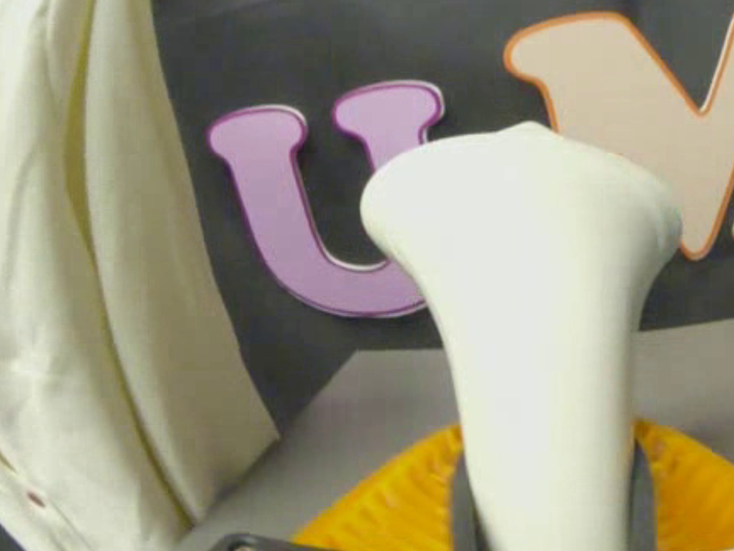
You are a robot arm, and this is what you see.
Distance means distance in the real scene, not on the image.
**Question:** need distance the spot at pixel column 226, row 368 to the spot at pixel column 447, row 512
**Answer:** Approximately 24.4 centimeters.

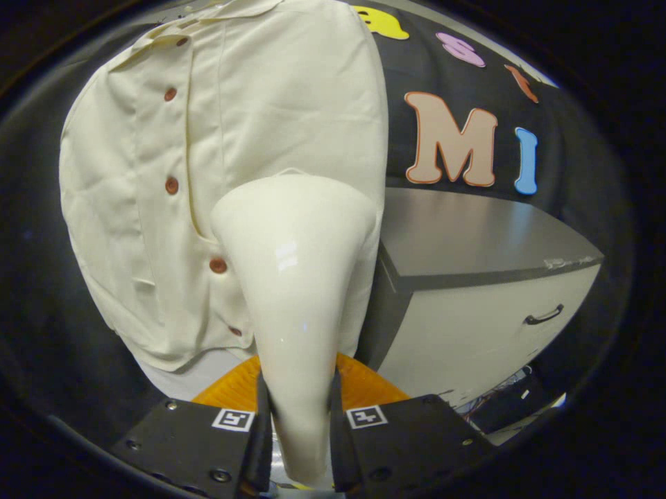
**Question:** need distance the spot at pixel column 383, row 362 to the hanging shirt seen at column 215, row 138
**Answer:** Approximately 26.5 centimeters.

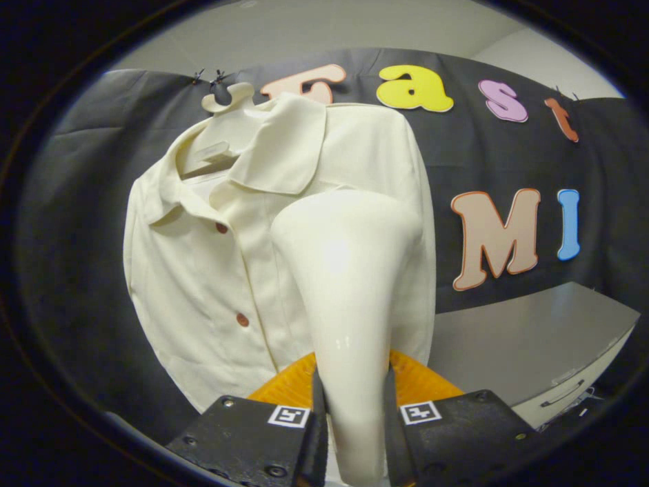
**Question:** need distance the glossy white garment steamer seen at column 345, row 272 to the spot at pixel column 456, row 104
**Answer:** Approximately 71.8 centimeters.

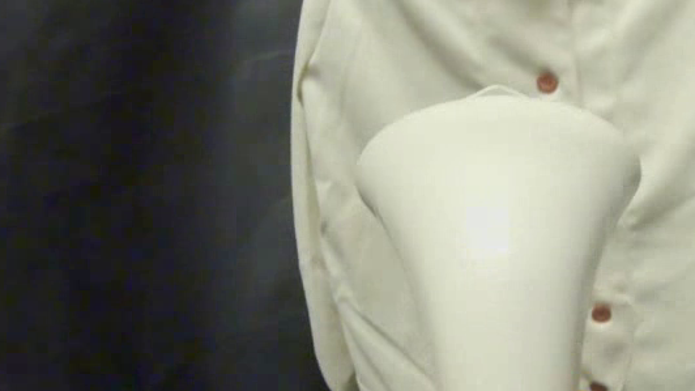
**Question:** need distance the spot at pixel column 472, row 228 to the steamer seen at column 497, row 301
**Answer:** Approximately 2.2 centimeters.

